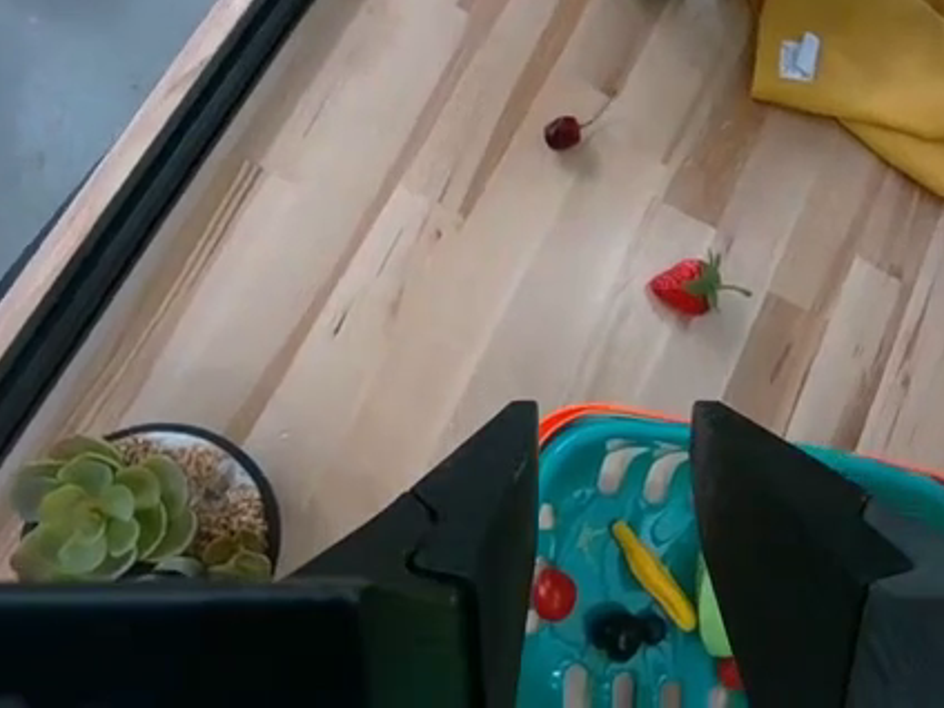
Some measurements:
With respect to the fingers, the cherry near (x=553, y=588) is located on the left.
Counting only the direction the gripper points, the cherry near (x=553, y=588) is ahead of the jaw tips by 200 mm.
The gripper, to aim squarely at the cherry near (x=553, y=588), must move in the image down.
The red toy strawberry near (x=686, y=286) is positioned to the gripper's right.
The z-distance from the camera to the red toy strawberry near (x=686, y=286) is 400 mm.
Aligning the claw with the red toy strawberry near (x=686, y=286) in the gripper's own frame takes 58 mm right and 67 mm down.
